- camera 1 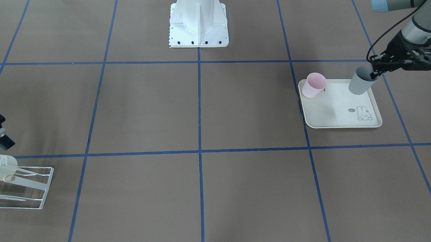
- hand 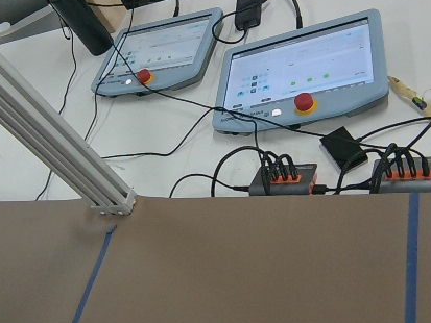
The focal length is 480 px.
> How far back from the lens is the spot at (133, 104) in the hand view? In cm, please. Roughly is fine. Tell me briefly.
Close to 104 cm.
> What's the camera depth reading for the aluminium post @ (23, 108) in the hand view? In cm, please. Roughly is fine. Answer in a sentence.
It's 53 cm away.
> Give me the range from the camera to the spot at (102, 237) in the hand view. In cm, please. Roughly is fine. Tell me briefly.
Around 69 cm.
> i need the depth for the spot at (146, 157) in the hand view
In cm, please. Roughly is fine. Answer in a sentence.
I'd estimate 92 cm.
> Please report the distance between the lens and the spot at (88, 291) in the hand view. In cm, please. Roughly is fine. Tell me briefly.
Roughly 64 cm.
